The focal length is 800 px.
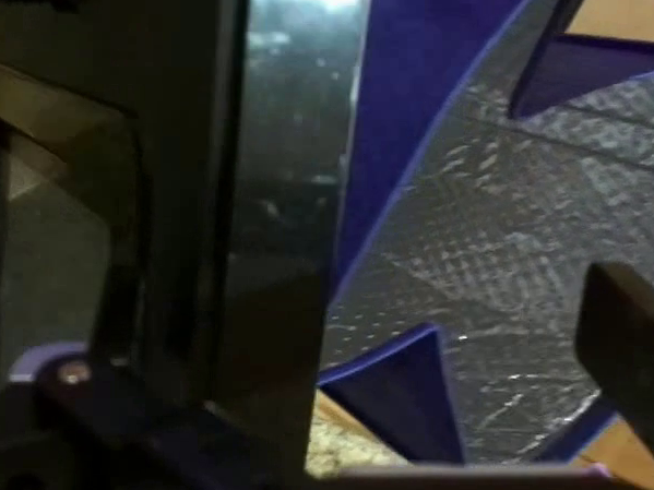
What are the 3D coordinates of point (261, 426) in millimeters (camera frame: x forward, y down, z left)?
(144, 32, 12)

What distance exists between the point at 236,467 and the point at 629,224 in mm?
528

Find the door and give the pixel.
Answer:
(178,95)

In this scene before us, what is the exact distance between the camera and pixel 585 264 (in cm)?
59.2

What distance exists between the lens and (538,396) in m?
0.547

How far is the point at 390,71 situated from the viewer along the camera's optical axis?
0.389m

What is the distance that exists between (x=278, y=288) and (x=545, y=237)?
50.0cm

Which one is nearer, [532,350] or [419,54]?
[419,54]

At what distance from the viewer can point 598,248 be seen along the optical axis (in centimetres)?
58.7

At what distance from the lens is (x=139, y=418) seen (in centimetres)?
10.0

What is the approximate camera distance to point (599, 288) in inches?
6.41

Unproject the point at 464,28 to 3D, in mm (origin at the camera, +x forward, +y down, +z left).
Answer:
(382, -101, -63)

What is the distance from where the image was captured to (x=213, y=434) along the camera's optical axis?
0.305 ft

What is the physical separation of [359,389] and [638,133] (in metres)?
0.249

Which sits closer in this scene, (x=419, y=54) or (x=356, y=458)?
(x=419, y=54)

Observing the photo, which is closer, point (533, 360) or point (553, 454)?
point (553, 454)

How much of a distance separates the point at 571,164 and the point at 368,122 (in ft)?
0.865

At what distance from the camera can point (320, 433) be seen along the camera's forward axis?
23.90 inches
